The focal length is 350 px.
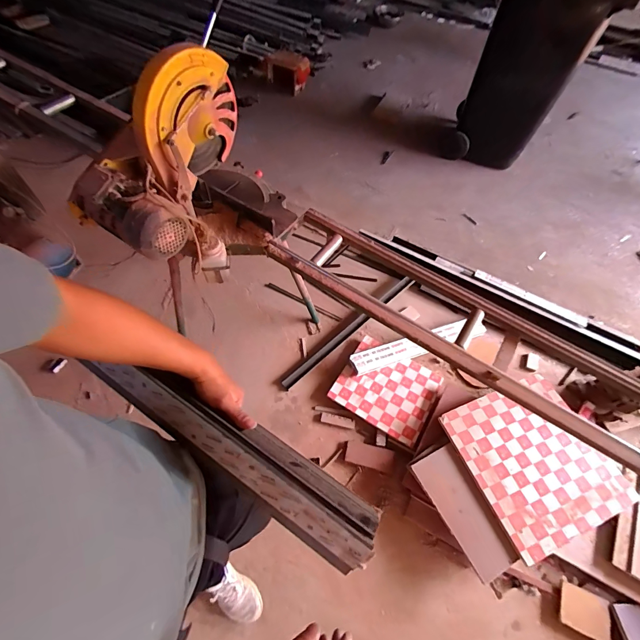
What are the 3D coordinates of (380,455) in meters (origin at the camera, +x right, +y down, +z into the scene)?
(0.252, 0.569, 1.447)

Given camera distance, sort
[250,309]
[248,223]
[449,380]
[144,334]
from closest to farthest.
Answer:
1. [144,334]
2. [248,223]
3. [449,380]
4. [250,309]

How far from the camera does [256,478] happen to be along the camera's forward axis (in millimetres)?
513

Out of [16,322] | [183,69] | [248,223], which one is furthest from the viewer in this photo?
[248,223]

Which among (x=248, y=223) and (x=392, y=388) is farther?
(x=392, y=388)

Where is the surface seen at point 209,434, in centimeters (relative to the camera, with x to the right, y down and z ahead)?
(-17.0, 17.7, 53.1)

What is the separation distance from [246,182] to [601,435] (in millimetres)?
1353

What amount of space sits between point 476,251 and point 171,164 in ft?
6.08

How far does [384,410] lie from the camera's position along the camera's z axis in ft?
5.02

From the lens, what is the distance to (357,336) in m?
1.74

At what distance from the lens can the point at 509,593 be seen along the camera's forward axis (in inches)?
49.36

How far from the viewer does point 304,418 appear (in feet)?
5.07

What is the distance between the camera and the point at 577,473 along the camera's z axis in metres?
1.33

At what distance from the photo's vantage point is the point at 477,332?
1.80 metres

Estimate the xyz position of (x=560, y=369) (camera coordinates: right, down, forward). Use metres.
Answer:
(1.230, 0.254, 1.762)

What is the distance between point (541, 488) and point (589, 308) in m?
1.26

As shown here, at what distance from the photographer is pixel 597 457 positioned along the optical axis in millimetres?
1355

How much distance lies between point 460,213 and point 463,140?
1.865 feet

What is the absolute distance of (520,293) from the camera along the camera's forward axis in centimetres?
186.2

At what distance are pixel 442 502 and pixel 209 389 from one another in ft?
3.67

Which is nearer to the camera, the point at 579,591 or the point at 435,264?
the point at 579,591

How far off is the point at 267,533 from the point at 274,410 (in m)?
0.48

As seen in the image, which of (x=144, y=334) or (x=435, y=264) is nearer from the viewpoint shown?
(x=144, y=334)
